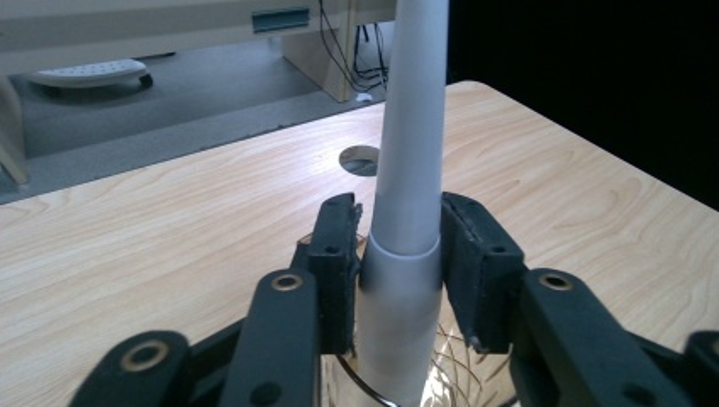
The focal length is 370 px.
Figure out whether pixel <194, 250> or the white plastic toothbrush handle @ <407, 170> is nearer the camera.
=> I'd say the white plastic toothbrush handle @ <407, 170>.
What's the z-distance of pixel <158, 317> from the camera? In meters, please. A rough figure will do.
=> Roughly 0.22 m from the viewpoint.
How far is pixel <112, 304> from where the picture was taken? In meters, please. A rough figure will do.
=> About 0.23 m.
